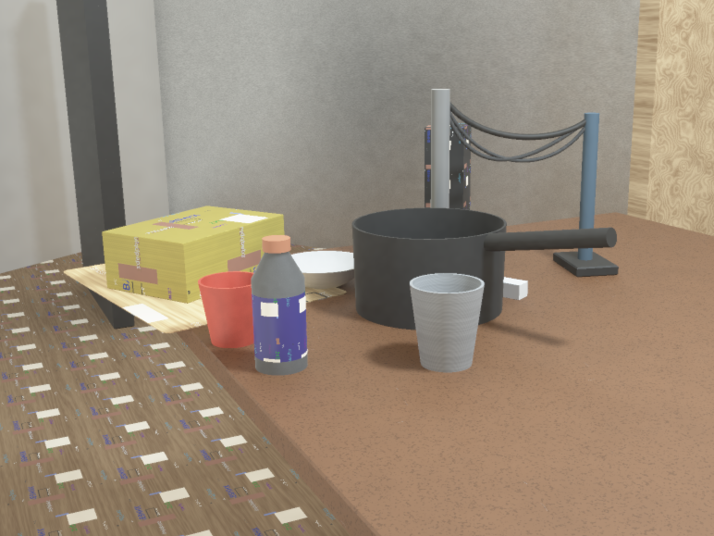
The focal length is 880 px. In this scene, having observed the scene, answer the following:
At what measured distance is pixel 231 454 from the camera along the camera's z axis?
7.105ft

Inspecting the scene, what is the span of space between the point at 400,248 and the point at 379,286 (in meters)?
0.06

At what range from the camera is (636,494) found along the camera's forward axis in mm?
690

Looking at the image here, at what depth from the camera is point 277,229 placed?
4.453 feet

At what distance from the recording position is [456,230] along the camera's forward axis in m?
1.24

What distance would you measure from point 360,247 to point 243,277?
0.15m

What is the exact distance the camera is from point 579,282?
1.27 metres

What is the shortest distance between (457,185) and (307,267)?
10.29 inches

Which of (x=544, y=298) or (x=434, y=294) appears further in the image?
(x=544, y=298)

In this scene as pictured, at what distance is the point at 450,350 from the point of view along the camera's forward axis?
0.94 m

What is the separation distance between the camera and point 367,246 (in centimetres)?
109.4

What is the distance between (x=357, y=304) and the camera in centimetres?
115.0

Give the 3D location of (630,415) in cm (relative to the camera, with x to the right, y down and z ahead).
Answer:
(25.8, 13.9, 83.3)

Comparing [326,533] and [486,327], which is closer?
[486,327]

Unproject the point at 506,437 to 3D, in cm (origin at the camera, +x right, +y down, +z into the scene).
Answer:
(13.4, 15.2, 79.2)

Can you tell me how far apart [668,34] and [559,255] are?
883mm

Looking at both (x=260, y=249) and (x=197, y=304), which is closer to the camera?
(x=197, y=304)
